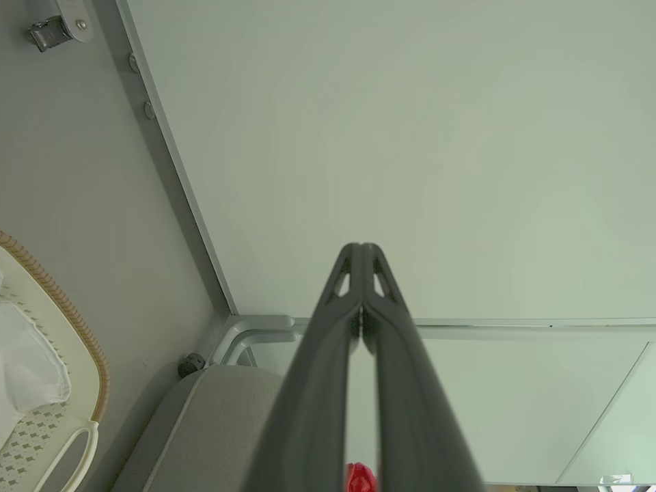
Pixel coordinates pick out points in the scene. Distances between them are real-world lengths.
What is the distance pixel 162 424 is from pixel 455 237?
77.5 centimetres

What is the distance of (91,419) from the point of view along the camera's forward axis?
458mm

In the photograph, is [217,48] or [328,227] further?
[328,227]

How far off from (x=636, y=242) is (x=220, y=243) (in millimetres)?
991

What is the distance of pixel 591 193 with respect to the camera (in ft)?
2.14

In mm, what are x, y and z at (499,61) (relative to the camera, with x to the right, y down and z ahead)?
(306, -331, 572)

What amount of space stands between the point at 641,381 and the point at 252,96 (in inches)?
50.45

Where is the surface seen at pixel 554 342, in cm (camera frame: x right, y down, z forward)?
(61.9, 26.1, 84.1)

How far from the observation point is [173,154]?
0.77 m

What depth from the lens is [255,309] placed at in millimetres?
974

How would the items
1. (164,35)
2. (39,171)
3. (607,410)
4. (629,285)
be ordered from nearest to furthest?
(39,171) < (164,35) < (629,285) < (607,410)

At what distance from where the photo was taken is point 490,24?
548 millimetres

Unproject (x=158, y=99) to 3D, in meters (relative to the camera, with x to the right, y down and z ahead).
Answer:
(-0.353, -0.308, 0.722)

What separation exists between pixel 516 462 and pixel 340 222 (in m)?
1.18

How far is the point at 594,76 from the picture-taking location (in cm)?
55.2

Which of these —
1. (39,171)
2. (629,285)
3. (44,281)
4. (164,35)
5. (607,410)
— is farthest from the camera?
(607,410)

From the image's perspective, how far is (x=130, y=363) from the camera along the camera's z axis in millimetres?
697

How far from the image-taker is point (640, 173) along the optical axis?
0.61 metres

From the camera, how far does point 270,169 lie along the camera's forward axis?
2.466 feet

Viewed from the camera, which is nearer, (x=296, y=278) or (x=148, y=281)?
(x=148, y=281)

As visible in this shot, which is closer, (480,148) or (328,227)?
(480,148)

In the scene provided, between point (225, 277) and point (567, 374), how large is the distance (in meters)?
1.02

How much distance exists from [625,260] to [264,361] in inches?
40.45
